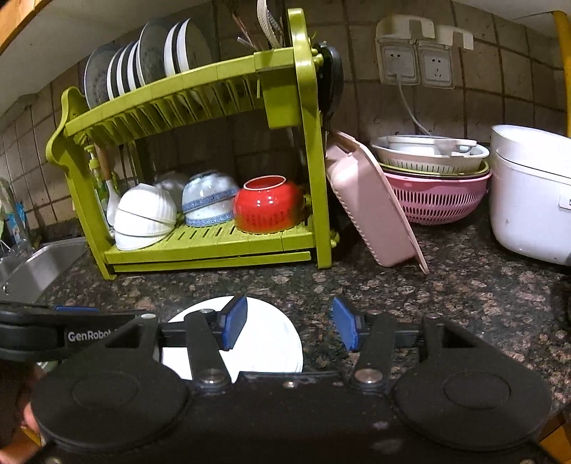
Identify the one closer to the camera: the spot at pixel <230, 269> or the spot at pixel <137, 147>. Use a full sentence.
In the depth comparison of the spot at pixel <230, 269> and the spot at pixel <137, 147>, the closer one is the spot at pixel <230, 269>.
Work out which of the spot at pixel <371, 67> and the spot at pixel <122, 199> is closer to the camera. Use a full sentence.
Out of the spot at pixel <371, 67> and the spot at pixel <122, 199>, closest to the camera is the spot at pixel <122, 199>.
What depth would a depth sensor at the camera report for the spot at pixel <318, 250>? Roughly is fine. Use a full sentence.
The spot at pixel <318, 250> sits 371 millimeters from the camera.
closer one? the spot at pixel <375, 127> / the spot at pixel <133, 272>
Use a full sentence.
In this photo, of the spot at pixel <375, 127> and the spot at pixel <133, 272>, the one closer to the camera is the spot at pixel <133, 272>.
